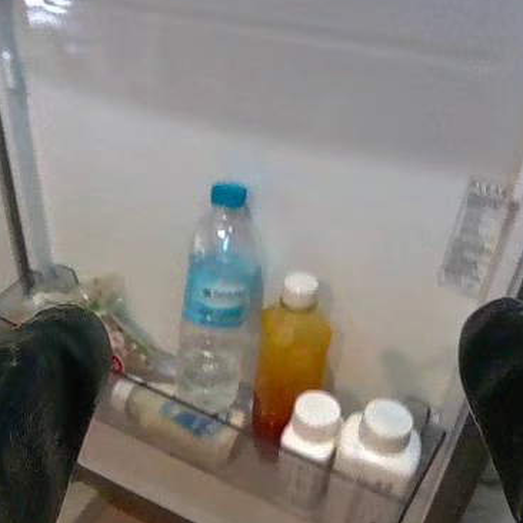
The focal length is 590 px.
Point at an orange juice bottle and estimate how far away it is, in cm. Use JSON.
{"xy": [292, 353], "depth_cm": 50.2}
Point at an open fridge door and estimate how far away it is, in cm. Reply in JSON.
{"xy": [283, 96], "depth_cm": 44.9}
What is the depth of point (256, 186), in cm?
50.1
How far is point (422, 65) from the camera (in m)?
0.393
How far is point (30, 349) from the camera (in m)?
0.079
